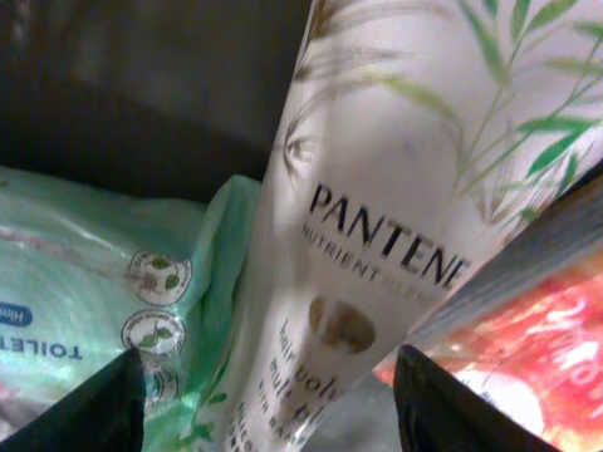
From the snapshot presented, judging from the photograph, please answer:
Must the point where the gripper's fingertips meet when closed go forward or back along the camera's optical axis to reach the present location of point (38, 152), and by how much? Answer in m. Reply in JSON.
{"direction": "forward", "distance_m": 0.018}

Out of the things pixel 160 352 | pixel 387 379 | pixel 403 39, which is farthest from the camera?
pixel 387 379

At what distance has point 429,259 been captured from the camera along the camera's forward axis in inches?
2.73

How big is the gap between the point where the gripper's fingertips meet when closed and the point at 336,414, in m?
0.06

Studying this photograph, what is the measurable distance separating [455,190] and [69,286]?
0.266 ft

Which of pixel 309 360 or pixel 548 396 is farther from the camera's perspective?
pixel 548 396

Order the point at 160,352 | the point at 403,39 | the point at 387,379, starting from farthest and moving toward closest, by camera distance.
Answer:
1. the point at 387,379
2. the point at 160,352
3. the point at 403,39

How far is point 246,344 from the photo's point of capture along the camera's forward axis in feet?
0.28

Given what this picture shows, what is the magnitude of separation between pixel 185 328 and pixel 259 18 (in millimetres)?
76

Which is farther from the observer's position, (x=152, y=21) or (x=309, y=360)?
(x=152, y=21)

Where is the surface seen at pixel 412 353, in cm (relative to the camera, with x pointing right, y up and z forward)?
(2.4, -2.8, 9.0)

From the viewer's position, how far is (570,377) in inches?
3.91

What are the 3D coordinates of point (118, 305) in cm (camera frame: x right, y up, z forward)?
(-4.1, -1.8, 8.8)

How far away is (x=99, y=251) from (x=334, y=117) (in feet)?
0.20

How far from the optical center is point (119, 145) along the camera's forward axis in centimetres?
11.1

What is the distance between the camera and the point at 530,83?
68mm

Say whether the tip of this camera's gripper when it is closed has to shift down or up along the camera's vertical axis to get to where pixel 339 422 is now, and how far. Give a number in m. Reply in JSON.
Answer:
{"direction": "down", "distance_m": 0.033}

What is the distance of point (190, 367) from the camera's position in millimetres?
94

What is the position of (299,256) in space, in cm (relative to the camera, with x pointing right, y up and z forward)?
(0.0, -0.6, 7.6)

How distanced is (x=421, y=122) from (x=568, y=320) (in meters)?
0.06

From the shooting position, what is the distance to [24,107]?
0.11 meters

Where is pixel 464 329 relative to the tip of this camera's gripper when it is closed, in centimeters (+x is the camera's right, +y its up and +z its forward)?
(4.7, 0.9, 0.5)

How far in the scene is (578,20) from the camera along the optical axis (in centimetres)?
6.9

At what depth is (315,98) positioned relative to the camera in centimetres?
7.4
